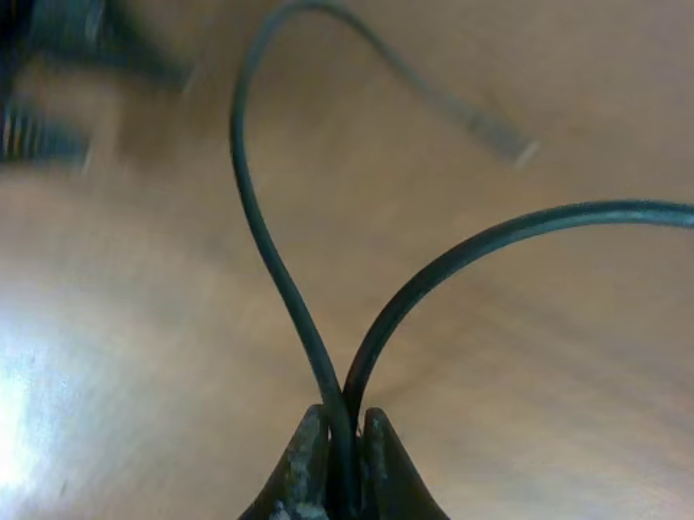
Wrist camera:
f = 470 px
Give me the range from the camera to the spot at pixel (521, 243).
27.8 cm.
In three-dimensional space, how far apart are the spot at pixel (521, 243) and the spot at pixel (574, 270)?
3.4 cm.
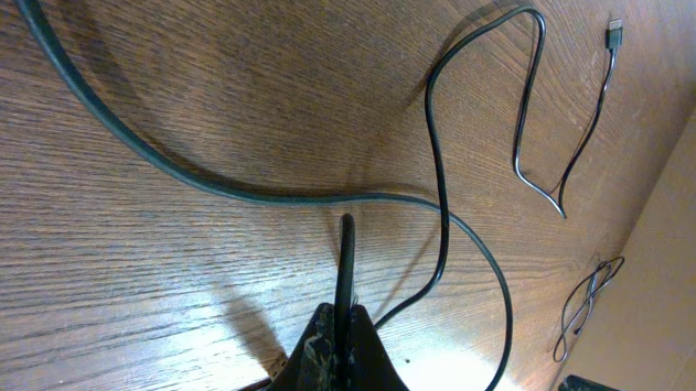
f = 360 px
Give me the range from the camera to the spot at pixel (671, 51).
45.7 cm.
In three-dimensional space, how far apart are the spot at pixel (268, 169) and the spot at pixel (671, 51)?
57.8 cm.
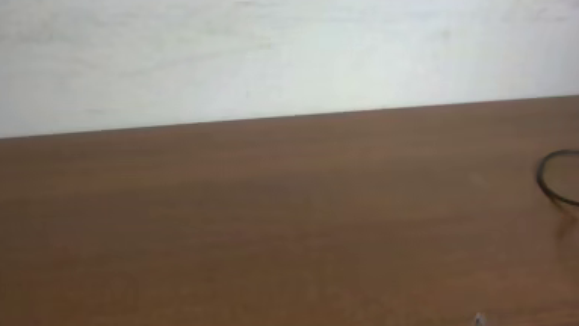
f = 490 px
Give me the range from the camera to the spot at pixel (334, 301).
35.1 cm.
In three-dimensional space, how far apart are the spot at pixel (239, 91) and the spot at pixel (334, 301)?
35.0 cm.
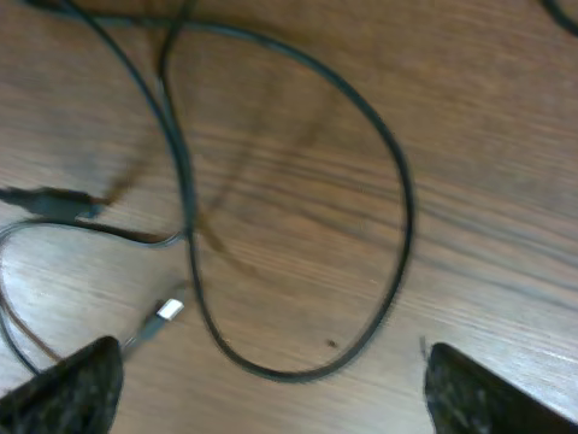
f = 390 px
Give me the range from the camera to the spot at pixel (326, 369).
20.3 cm.
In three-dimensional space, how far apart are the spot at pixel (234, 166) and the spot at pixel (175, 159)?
2.9 cm.
